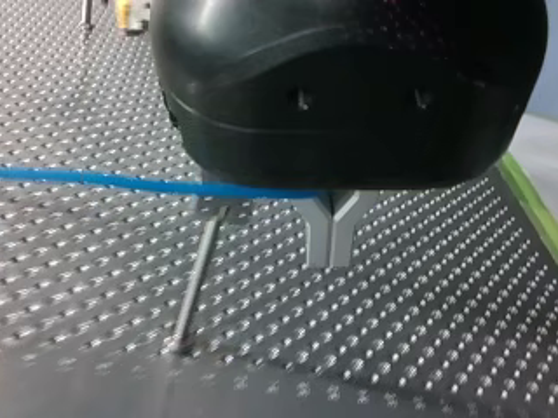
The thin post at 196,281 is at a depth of 30.0 cm.
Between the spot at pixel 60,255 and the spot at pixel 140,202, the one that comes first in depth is the spot at pixel 60,255.
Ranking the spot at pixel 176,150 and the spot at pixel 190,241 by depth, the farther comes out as the spot at pixel 176,150.
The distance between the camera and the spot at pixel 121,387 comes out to 29.5 cm.
